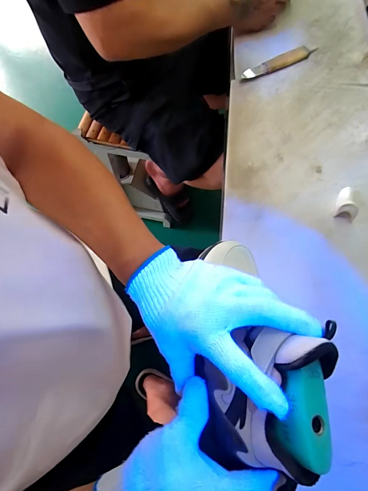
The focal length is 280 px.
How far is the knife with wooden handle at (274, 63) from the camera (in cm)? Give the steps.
Edges: (240, 79), (316, 48)
Actual size: about 16.9 cm
Size in the image = sqrt((316 - 240)^2 + (79 - 48)^2) = 82 px
Depth = focal length * actual size / size in the image = 280 * 16.9 / 82 = 57.7 cm
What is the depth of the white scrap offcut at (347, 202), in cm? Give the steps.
Edges: (348, 186), (348, 222)
Actual size: about 5.6 cm
Size in the image = 222 - 186 = 36 px
Depth = focal length * actual size / size in the image = 280 * 5.6 / 36 = 43.6 cm
